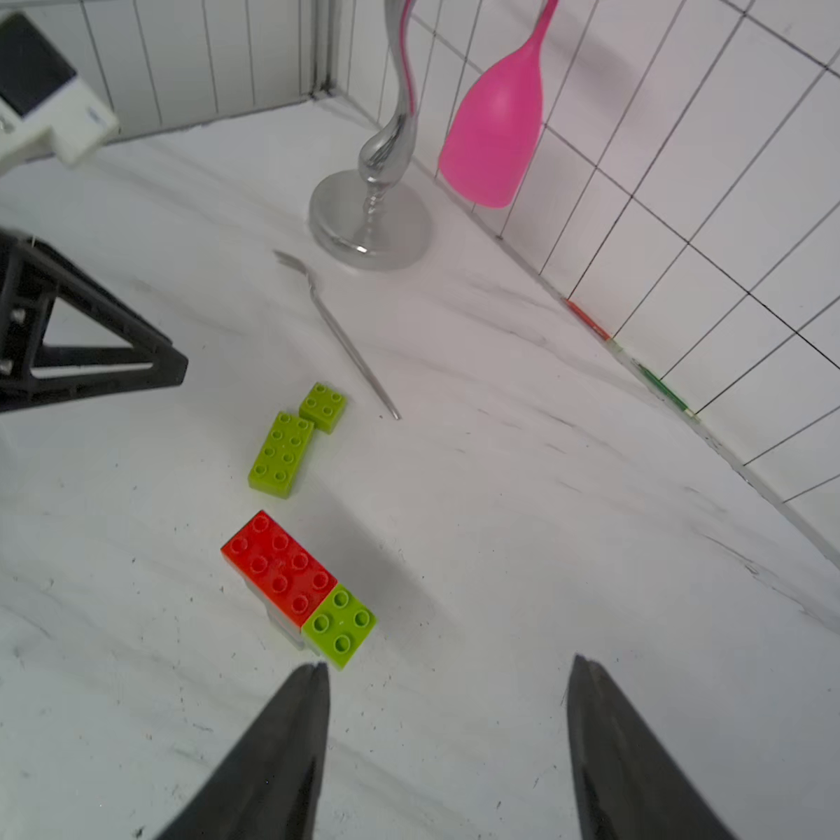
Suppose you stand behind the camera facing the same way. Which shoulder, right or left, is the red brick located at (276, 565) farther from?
right

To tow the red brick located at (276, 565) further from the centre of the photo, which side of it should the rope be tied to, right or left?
left

